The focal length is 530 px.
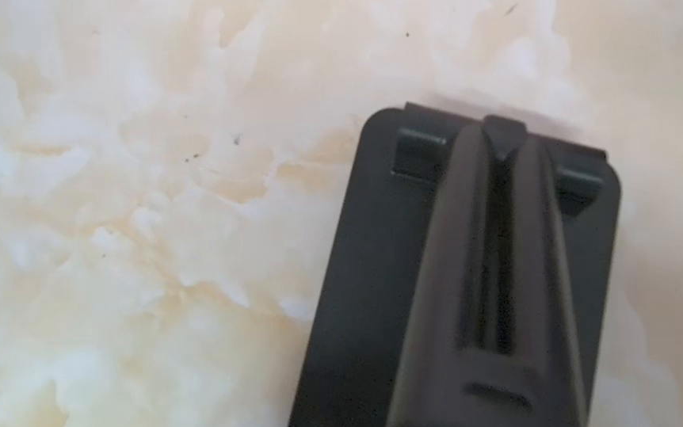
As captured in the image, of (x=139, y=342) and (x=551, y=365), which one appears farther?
(x=139, y=342)

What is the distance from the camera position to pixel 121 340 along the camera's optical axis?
14.7 centimetres

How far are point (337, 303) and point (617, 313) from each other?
0.241 ft

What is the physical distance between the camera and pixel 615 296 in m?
0.135

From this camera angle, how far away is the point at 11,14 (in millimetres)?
167

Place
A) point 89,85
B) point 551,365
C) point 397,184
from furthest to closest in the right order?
point 89,85 > point 397,184 > point 551,365

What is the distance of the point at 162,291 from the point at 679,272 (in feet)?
0.454

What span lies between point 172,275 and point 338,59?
7.3cm

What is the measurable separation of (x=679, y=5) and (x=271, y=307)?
143 millimetres

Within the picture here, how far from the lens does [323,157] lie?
15.0 centimetres

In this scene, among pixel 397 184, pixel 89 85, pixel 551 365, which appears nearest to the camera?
pixel 551 365

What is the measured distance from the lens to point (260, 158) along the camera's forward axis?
0.152 meters

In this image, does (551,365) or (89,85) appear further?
(89,85)

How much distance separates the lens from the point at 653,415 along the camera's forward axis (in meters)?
0.130

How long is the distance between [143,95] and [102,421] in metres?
0.083

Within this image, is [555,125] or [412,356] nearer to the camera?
[412,356]

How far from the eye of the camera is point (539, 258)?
8.5 cm

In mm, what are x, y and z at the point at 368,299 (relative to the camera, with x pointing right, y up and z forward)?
(7, -21, 136)

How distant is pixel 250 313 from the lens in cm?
14.5

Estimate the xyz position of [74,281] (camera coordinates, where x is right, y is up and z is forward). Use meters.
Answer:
(-0.071, -0.017, 0.151)

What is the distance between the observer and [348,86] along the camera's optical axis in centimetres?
15.3

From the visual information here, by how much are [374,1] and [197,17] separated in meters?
0.053

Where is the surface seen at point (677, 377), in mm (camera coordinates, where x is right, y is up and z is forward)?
(87, -40, 130)
